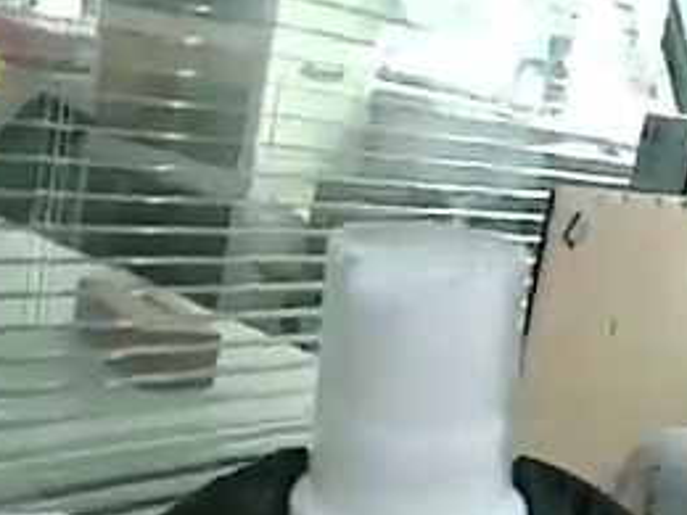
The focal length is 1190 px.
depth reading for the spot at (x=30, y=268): 744 mm
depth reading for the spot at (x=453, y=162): 967 mm
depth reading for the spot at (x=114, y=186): 762 mm
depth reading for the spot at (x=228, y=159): 819 mm
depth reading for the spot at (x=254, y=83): 814 mm
